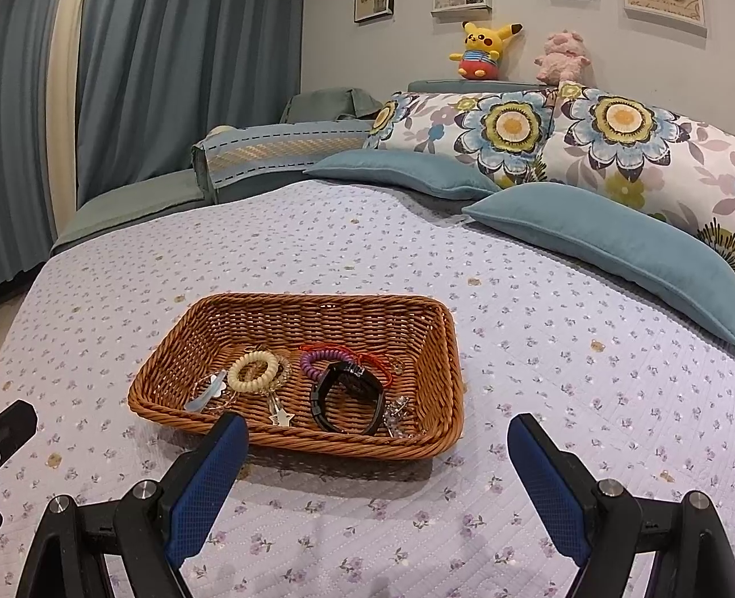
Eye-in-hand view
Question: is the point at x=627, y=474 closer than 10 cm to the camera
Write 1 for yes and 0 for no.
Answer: 0

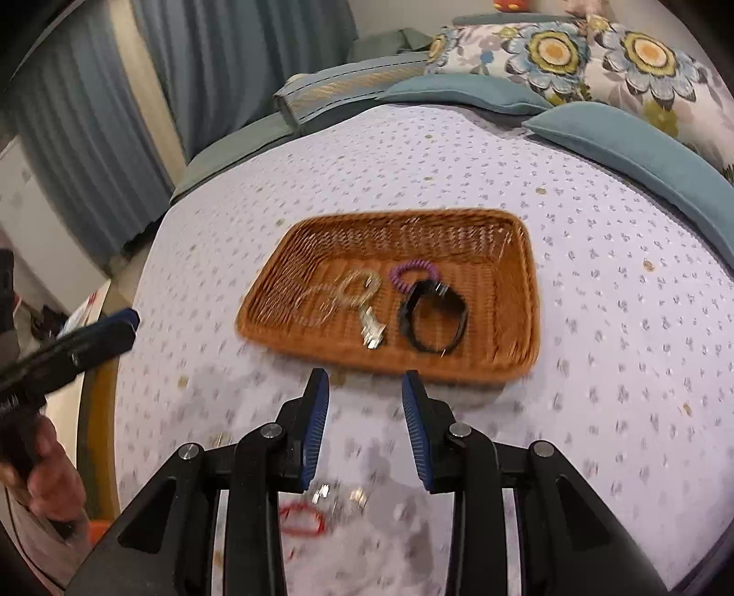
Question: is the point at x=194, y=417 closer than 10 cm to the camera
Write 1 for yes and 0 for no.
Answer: 0

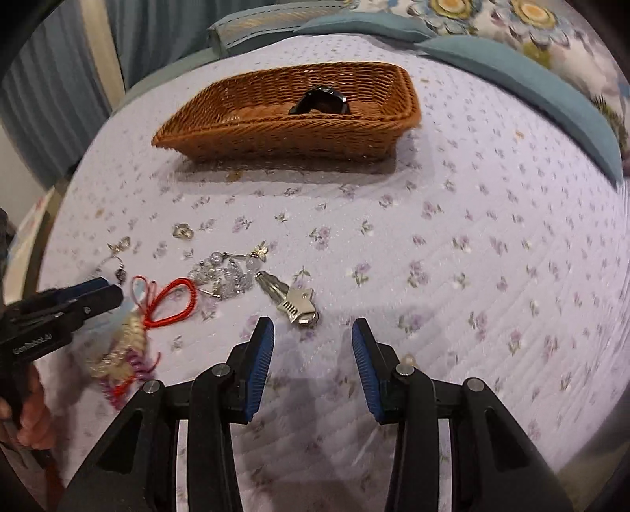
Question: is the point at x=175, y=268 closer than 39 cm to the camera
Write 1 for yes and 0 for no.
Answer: 1

